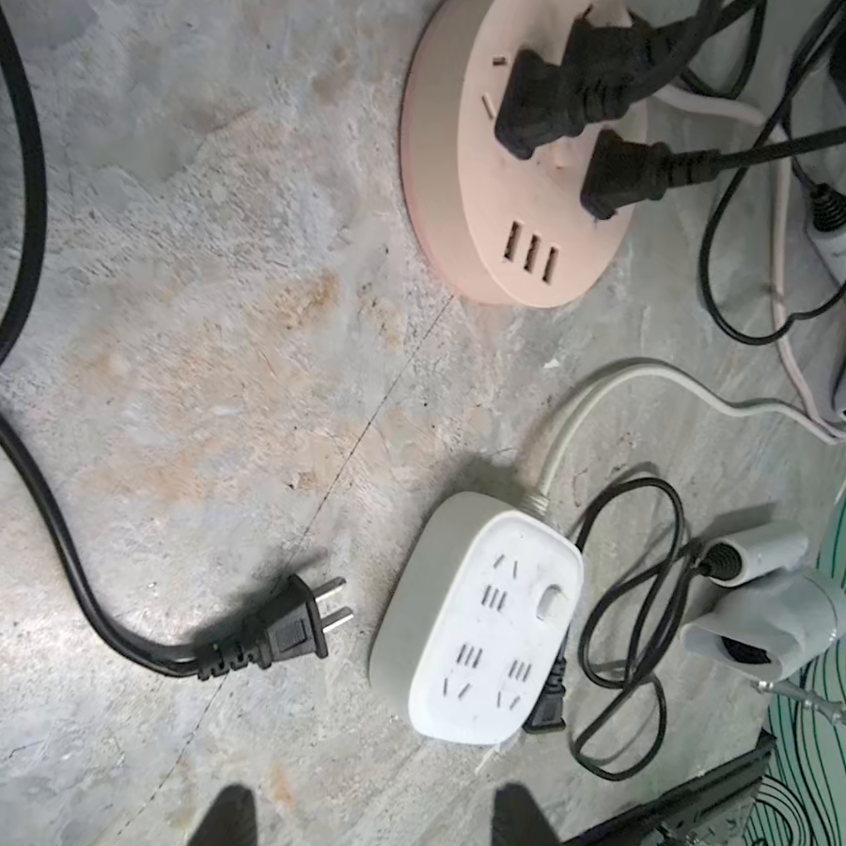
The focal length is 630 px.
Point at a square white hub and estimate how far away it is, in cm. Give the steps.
Pixel: (478, 626)
Edge pixels: (426, 736), (524, 512)
Apparent size = sqrt((524 - 426)^2 + (736 - 512)^2) = 244 px
True size ≈ 9.6 cm
Distance from the camera = focal length * true size / apparent size = 630 * 9.6 / 244 = 24.8 cm
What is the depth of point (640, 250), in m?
0.328
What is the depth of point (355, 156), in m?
0.211
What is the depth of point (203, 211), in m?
0.184
